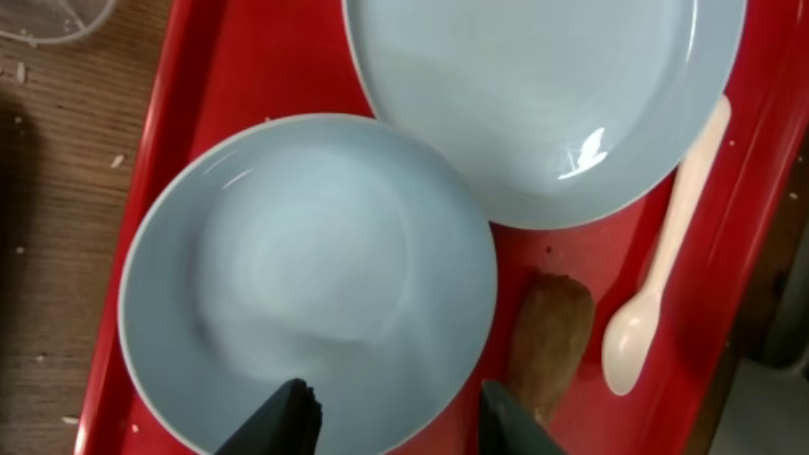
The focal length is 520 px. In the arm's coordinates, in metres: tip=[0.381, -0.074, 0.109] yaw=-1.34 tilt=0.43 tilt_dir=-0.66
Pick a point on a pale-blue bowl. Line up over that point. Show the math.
Pale-blue bowl: pixel (286, 286)
Going straight down, the gripper lands at: (295, 256)
Gap right in the picture ≈ -0.004 m
Gap up in the picture ≈ -0.012 m
Picture right, in the arm's axes = (cos(yaw), sin(yaw)) = (cos(-1.34), sin(-1.34)) = (0.229, -0.973)
Picture up, in the arm's axes = (-sin(yaw), cos(yaw)) = (0.973, 0.229)
Move = gap right × picture right + gap up × picture up = -0.004 × (0.229, -0.973) + (-0.012) × (0.973, 0.229) = (-0.013, 0.001) m
New position = tip + move = (0.381, -0.074) + (-0.013, 0.001) = (0.368, -0.073) m
Length of the move = √((-0.013)² + 0.001²) = 0.013 m
Lined up before the move (within 0.02 m)? 0.013 < 0.02, so yes
